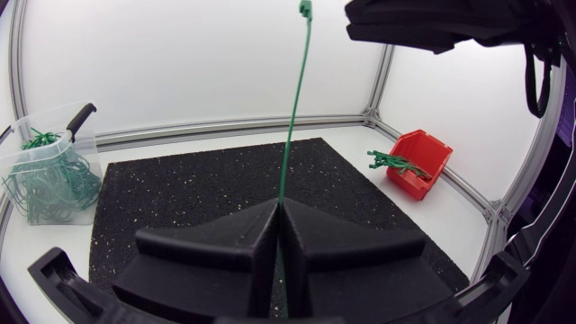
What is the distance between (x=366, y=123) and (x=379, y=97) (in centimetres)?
13.3

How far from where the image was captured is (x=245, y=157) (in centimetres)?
47.9

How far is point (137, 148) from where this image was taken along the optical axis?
45.0 cm

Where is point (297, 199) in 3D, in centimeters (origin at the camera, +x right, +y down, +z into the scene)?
(3.5, 10.2, 38.6)

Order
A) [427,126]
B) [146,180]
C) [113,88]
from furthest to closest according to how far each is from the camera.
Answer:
1. [427,126]
2. [113,88]
3. [146,180]

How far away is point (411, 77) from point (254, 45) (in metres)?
0.62

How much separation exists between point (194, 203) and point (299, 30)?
1.793 feet

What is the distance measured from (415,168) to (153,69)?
73.8 cm

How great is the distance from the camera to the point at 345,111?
82.0cm

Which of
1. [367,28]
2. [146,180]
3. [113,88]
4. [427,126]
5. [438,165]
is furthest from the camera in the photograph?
[427,126]

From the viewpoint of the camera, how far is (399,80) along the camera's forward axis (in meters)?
0.72

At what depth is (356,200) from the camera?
0.40m

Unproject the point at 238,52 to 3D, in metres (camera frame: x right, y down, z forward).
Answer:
(-0.114, -0.258, 0.509)

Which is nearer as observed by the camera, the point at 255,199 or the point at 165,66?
the point at 255,199

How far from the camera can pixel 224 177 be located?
40.5cm

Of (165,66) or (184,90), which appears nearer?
(165,66)

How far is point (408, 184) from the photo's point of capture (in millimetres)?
440

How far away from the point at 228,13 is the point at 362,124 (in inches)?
27.27

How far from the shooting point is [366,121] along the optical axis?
2.754 feet

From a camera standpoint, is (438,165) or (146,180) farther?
(438,165)

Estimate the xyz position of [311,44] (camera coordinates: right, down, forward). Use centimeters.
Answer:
(10.4, -32.9, 59.4)

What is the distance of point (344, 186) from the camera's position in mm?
438

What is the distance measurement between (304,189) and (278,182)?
5.6cm
